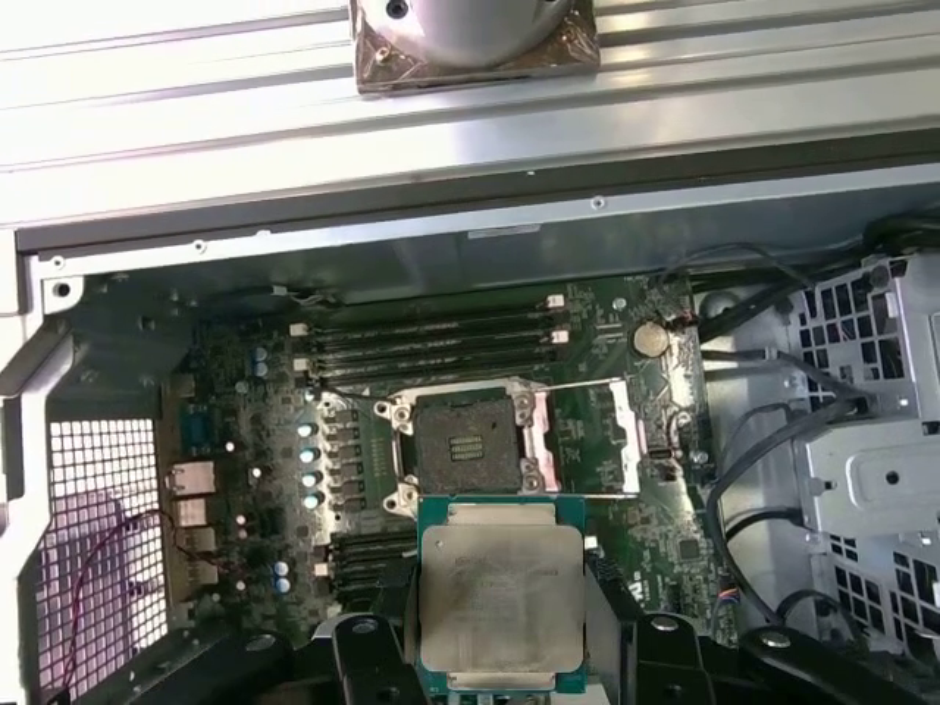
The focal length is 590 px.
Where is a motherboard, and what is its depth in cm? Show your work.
Location: (325, 414)
Opposite edges: (173, 484), (711, 450)
Size in the image = √((711 − 173)² + (484 − 450)²) = 539 px
Physical size ≈ 30.2 cm
Distance from the camera = focal length × physical size ÷ size in the image = 590 × 30.2 ÷ 539 = 33.1 cm
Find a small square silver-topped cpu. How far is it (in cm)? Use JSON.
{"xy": [501, 588], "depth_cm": 15.3}
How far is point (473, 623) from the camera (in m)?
0.153
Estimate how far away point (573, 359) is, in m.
0.343
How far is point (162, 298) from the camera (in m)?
0.273
